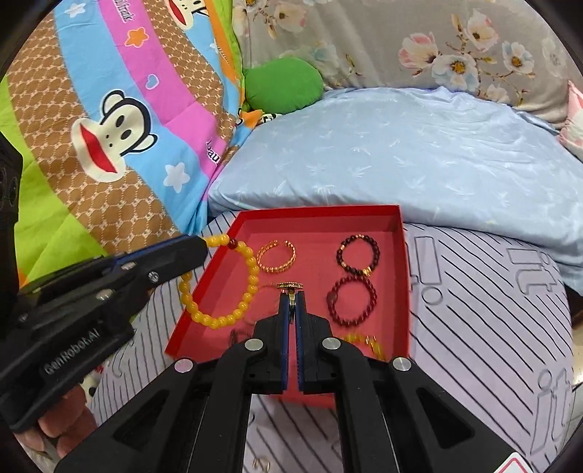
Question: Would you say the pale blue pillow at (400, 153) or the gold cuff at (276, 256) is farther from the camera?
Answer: the pale blue pillow

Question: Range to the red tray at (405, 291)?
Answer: 7.8 inches

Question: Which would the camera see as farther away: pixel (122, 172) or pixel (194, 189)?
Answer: pixel (194, 189)

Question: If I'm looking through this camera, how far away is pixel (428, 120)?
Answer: 18.8 inches

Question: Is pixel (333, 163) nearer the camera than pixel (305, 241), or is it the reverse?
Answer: pixel (305, 241)

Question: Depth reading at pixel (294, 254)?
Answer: 12.3 inches

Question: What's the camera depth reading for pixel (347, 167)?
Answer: 15.2 inches

